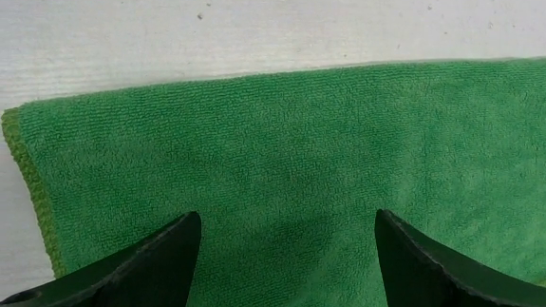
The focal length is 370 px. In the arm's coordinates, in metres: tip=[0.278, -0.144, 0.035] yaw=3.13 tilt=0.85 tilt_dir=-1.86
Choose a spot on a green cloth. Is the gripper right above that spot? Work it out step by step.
Green cloth: at (485, 152)
Where the gripper would land: (276, 208)
Gap right in the image: about 0.118 m
Gap up in the image: about 0.025 m
Image right, in the arm's axes = (cos(yaw), sin(yaw)) = (cos(3.13), sin(3.13)) = (-1.000, 0.012)
Image up, in the arm's axes = (-sin(yaw), cos(yaw)) = (-0.012, -1.000)
Move = gap right * image right + gap up * image up = 0.118 * (-1.000, 0.012) + 0.025 * (-0.012, -1.000) = (-0.118, -0.024) m
Target = tip + move = (0.278, -0.144) + (-0.118, -0.024) = (0.160, -0.168) m
Distance to move = sqrt((-0.118)^2 + (-0.024)^2) = 0.120 m
Lined up (within 0.02 m)? 0.120 >= 0.02, so no
